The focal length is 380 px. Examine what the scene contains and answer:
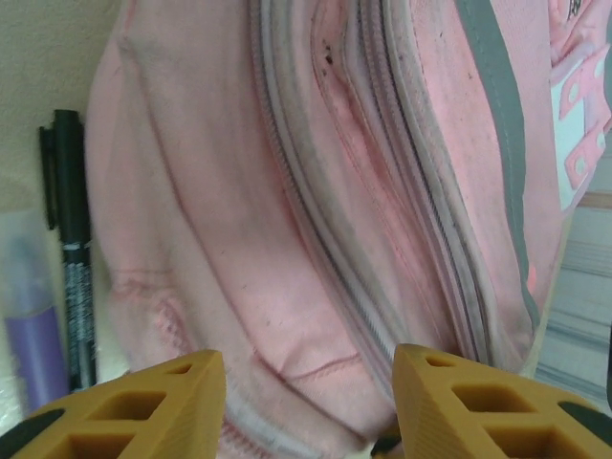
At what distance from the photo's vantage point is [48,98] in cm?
12.9

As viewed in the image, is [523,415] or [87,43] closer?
[523,415]

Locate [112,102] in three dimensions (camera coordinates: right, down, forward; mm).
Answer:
(-64, -43, 125)

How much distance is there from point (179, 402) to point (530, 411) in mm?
60

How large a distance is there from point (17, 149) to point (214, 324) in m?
0.090

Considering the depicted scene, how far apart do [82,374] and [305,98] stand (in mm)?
131

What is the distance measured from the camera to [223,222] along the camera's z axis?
130 mm

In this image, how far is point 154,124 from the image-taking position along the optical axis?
0.125m

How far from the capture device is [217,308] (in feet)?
0.428

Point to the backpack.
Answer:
[316, 191]

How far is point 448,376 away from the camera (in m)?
0.073

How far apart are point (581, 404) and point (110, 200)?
0.138 metres

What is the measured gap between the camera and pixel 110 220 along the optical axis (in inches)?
5.14

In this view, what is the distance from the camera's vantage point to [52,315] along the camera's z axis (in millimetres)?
138

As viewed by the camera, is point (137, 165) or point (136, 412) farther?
point (137, 165)

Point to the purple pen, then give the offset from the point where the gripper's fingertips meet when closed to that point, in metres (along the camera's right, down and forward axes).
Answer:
(33, 335), offset (-0.097, 0.003, 0.038)

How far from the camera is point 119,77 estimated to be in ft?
0.403

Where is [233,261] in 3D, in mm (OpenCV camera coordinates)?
(-24, 11, 131)
